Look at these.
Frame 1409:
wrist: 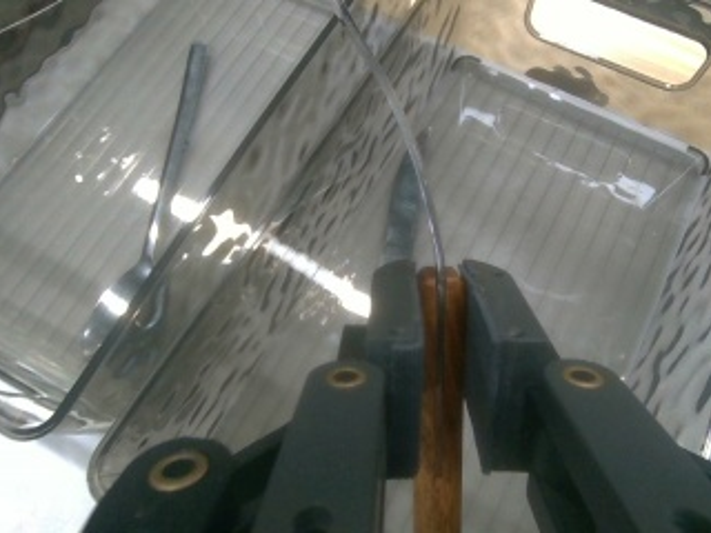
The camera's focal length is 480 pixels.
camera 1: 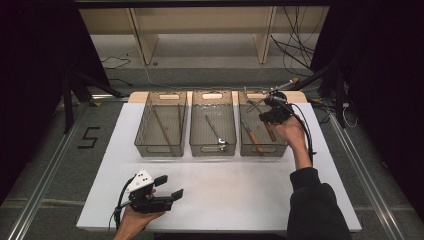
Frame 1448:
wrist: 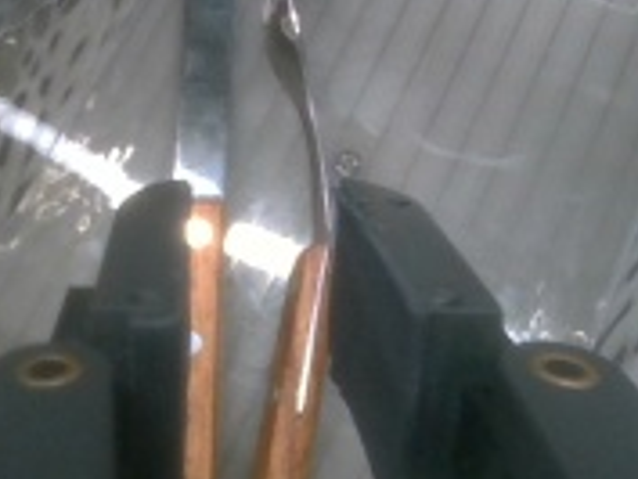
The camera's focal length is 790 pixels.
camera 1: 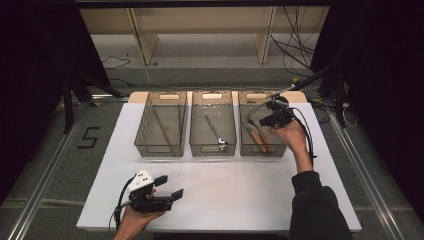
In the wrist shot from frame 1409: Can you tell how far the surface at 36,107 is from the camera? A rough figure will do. Close to 27 centimeters.
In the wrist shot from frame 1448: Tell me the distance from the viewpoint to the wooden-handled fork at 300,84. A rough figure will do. I'd estimate 22 centimeters.
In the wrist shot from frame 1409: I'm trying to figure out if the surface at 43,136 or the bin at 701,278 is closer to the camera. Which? The bin at 701,278 is closest.
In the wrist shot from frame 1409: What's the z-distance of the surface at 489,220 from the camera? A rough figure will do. 24 centimeters.
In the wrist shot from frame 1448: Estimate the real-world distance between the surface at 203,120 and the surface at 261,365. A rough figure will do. Best guess: 7 centimeters.
